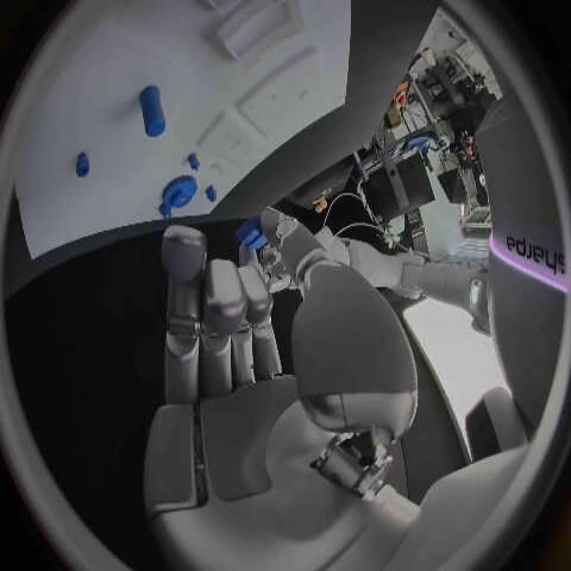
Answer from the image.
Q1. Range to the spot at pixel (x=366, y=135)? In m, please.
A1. About 0.42m from the camera.

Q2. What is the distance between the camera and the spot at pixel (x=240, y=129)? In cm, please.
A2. Roughly 19cm from the viewpoint.

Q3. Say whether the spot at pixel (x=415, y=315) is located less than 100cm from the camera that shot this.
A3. Nope.

